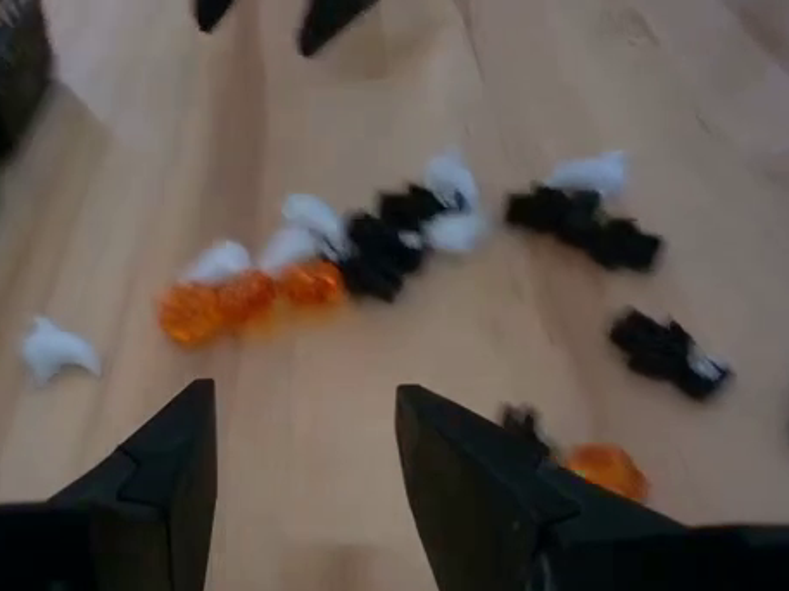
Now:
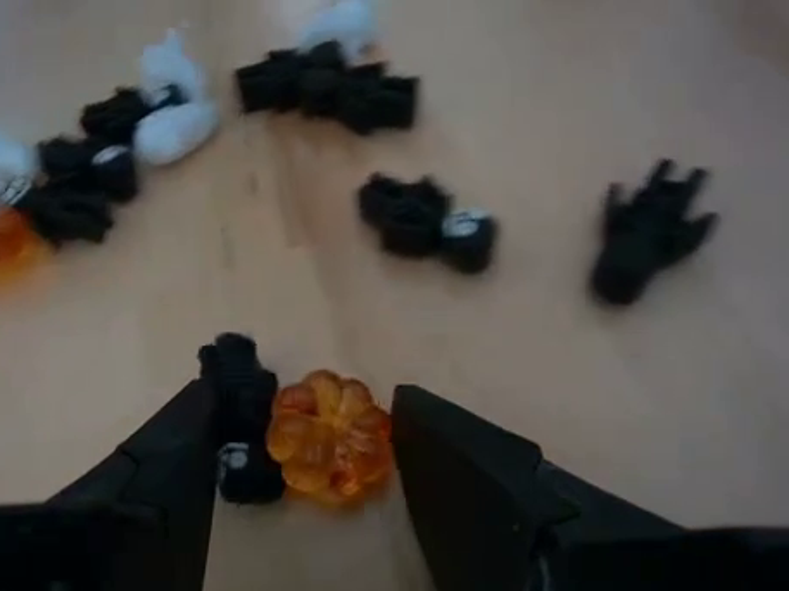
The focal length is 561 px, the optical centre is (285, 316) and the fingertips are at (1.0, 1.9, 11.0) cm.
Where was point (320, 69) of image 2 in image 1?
[581, 212]
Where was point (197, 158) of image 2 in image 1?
[470, 254]
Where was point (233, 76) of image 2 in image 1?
[505, 198]
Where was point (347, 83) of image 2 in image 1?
[603, 228]
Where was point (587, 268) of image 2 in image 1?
out of view
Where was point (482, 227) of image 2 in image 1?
[723, 375]
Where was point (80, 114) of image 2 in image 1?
[378, 199]
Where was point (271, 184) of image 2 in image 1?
[532, 290]
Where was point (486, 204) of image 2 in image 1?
[714, 351]
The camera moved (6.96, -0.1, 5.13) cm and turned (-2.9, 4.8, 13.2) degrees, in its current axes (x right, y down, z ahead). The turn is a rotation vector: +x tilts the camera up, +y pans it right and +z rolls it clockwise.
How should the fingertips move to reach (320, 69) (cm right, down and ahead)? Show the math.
Same point in image 1: (581, 212)
Lens distortion: small
Without the rotation = (581, 212) rotated by (2.9, -4.8, -13.2) degrees = (494, 129)
Shift in x = 494 - 320 = 174 px
Pixels from centre = 494 - 285 = 209 px
Depth = (focal length * move right - pixels from centre * move ahead) / shift = (561 * 6.96 - 209 * 5.13) / 174 = (3904.56 - 1072.17) / 174 = 2832.39 / 174 = 16.3 cm
Right of the camera = (x - centre x) * depth / focal length = (320 - 285) * 16.3 / 561 = 1.0 cm
Down from the camera = (y - centre y) * depth / focal length = (69 - 316) * 16.3 / 561 = -7.2 cm
Offset = (right, down, depth) - fingertips = (1.0, -7.2, 16.3) - (1.0, 1.9, 11.0) = (0.0, -9.1, 5.3) cm
Would closing now pinch that exact spot? no
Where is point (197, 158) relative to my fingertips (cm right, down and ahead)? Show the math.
Same point in image 1: (470, 254)
Lens distortion: small
Without the rotation = (470, 254) rotated by (2.9, -4.8, -13.2) degrees = (399, 192)
Shift in x = 399 - 197 = 202 px
Pixels from centre = 399 - 285 = 114 px
Depth = (focal length * move right - pixels from centre * move ahead) / shift = (561 * 6.96 - 114 * 5.13) / 202 = (3904.56 - 584.82) / 202 = 3319.74 / 202 = 16.4 cm
Right of the camera = (x - centre x) * depth / focal length = (197 - 285) * 16.4 / 561 = -2.6 cm
Down from the camera = (y - centre y) * depth / focal length = (158 - 316) * 16.4 / 561 = -4.6 cm
Offset = (right, down, depth) - fingertips = (-2.6, -4.6, 16.4) - (1.0, 1.9, 11.0) = (-3.6, -6.5, 5.4) cm
Would closing now pinch that exact spot? no
